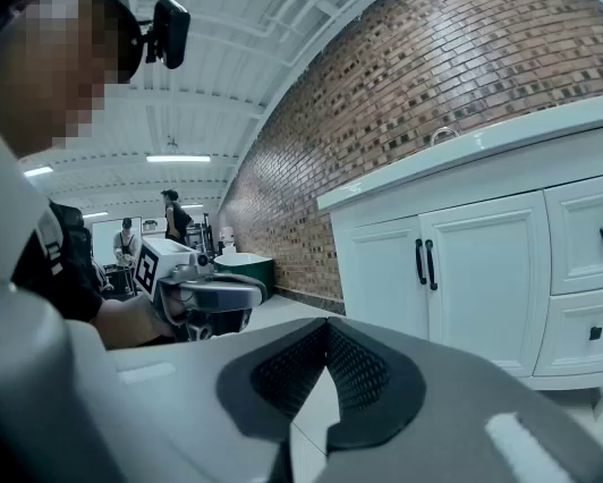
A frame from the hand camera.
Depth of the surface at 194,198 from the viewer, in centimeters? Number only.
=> 469.6
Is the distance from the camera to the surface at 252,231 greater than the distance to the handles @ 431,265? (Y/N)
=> Y
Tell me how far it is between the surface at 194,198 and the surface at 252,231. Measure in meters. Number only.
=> 2.927
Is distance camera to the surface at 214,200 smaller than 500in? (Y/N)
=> Y
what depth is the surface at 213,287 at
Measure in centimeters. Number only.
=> 18.9
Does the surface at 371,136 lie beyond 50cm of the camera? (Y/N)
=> Y
